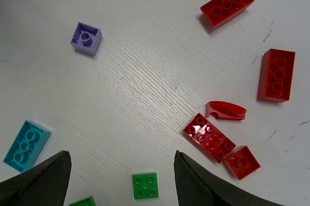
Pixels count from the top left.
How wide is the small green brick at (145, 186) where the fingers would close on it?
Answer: 1.2 inches.
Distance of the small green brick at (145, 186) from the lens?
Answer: 12.5 inches.
